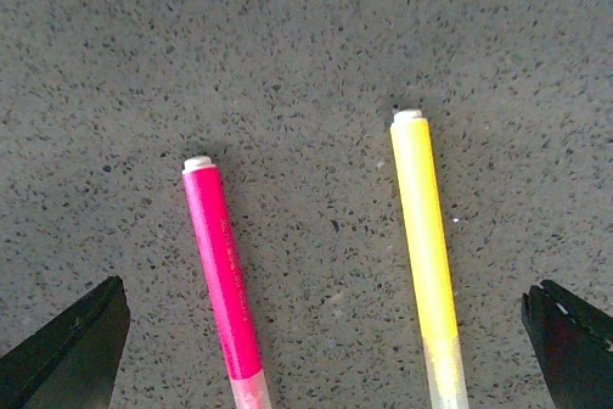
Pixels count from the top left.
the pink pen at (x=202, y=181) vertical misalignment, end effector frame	3.0 cm down
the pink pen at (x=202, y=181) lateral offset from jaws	3.9 cm left
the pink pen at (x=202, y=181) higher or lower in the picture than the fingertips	higher
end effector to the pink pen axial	9.8 cm
